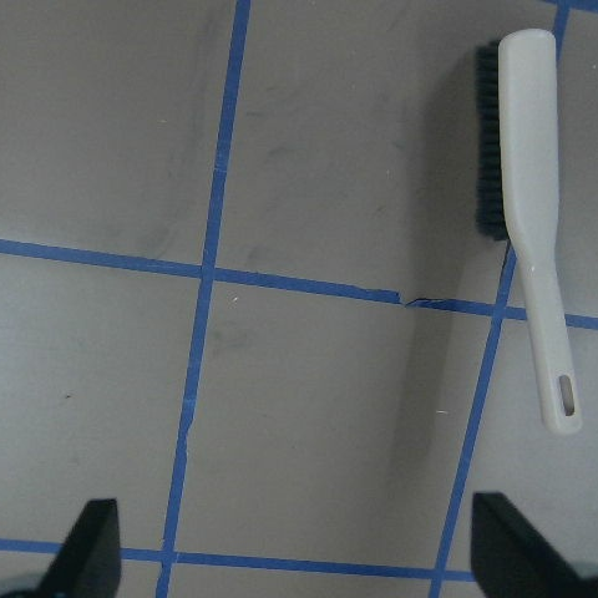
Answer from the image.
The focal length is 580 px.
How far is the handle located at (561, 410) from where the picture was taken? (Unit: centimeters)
39.2 cm from the camera.
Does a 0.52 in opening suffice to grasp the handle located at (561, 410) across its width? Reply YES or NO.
NO.
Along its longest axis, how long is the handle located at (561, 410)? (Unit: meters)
Probably 0.119 m.
